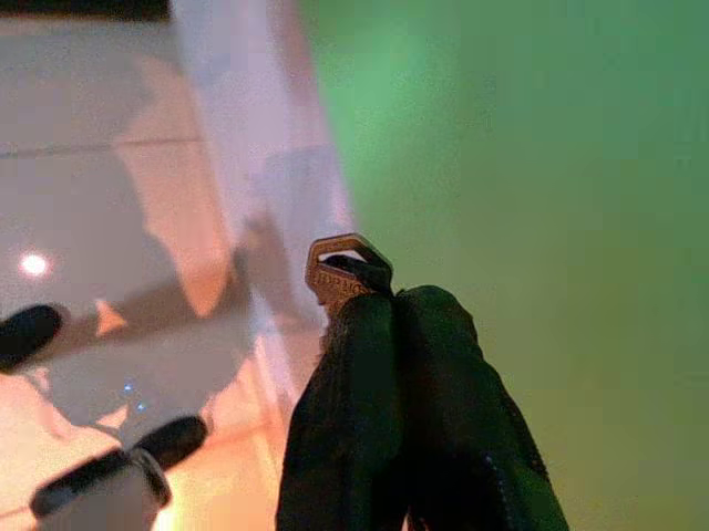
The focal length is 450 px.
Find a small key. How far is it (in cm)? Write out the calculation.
Location: (338, 277)
Edge pixels: (308, 285), (381, 255)
Size in the image = sqrt((381 - 308)^2 + (285 - 255)^2) = 79 px
Physical size ≈ 1.9 cm
Distance = focal length * physical size / size in the image = 450 * 1.9 / 79 = 10.8 cm
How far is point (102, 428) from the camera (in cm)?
59.4
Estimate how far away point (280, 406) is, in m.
0.555
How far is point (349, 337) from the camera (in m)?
0.073
